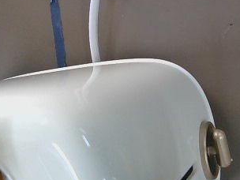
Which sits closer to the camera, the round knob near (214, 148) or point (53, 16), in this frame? The round knob near (214, 148).
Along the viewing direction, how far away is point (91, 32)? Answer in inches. Approx. 12.2 inches.
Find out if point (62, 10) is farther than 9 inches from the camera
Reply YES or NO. YES.
